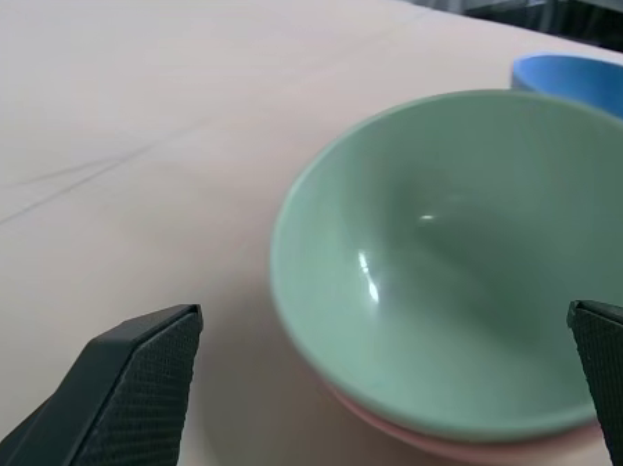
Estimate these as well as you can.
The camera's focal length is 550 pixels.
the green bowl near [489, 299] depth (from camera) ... 22 centimetres
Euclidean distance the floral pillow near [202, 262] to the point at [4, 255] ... no floral pillow visible
